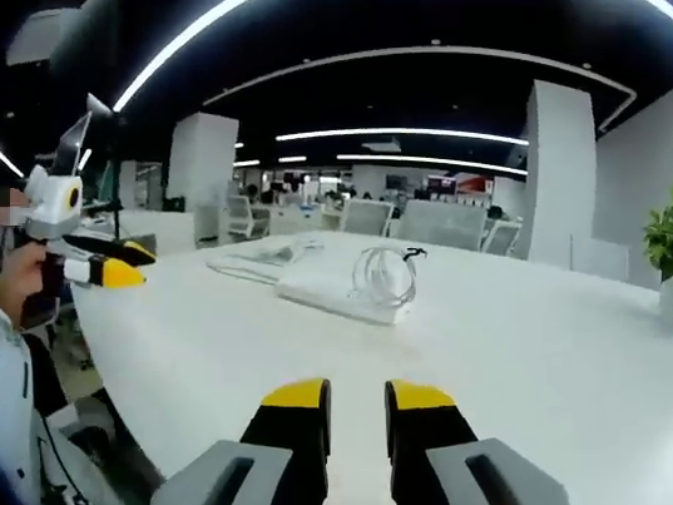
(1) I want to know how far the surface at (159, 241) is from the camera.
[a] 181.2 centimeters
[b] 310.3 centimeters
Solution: a
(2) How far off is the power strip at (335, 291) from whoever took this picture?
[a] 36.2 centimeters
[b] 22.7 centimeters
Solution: a
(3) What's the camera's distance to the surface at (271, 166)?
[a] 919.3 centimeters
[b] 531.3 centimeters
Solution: b
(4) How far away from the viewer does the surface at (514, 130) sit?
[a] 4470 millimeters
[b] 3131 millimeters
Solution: b
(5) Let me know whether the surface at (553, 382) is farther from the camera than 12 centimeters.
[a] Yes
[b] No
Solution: a
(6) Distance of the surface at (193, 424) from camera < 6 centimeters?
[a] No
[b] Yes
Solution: a
